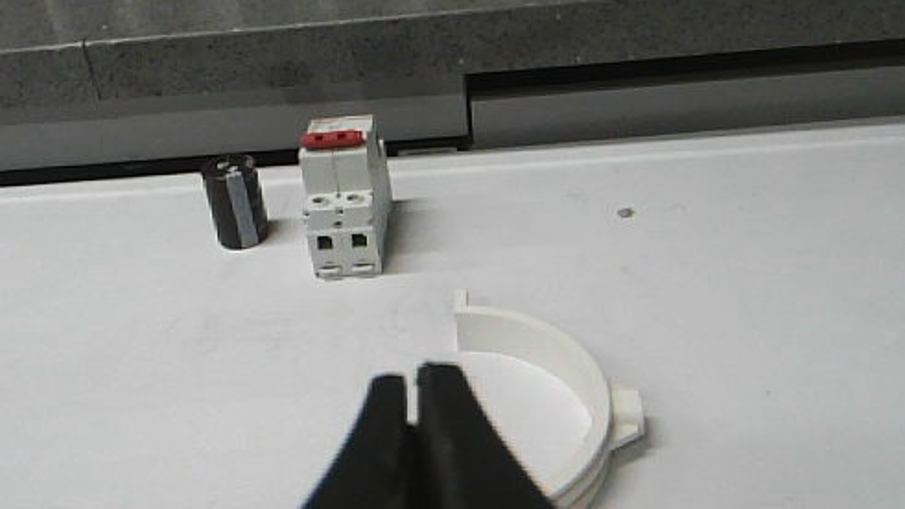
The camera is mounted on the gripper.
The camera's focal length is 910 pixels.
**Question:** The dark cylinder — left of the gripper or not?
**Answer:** yes

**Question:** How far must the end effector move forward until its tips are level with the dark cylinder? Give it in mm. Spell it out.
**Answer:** three hundred sixty millimetres

